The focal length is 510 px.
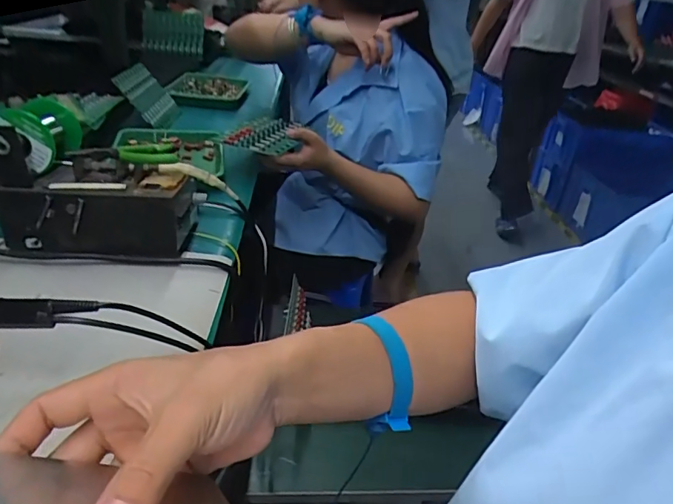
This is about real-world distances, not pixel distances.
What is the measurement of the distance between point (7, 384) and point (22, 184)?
22.3 centimetres

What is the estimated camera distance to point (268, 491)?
0.631m

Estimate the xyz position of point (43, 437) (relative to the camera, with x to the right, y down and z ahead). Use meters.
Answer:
(-0.148, 0.094, 0.256)

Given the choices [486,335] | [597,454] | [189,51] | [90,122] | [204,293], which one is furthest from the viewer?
[189,51]

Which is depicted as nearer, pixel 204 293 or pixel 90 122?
pixel 204 293

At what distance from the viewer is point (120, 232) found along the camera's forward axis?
0.531 metres

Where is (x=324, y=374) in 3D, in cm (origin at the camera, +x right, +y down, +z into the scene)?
(-0.8, 7.6, 31.4)

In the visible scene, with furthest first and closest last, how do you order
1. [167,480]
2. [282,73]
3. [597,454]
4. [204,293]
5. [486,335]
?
[282,73]
[204,293]
[486,335]
[597,454]
[167,480]

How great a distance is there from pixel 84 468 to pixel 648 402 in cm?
27.8

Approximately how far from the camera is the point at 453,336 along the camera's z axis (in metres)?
0.381

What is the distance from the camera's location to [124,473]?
21.3cm

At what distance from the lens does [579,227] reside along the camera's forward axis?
2.492 m

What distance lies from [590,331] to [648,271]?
46 millimetres

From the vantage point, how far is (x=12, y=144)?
490 millimetres

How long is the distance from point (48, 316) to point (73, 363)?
0.058m

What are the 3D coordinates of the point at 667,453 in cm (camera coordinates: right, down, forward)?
(14.4, 8.7, 22.0)

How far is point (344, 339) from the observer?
333 millimetres

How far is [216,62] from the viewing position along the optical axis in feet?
4.377

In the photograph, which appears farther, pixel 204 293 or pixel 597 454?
pixel 204 293

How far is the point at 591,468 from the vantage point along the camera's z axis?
10.20 inches

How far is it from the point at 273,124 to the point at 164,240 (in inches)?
14.04

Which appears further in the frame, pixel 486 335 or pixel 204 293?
pixel 204 293

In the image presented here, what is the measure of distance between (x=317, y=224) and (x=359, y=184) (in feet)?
0.514
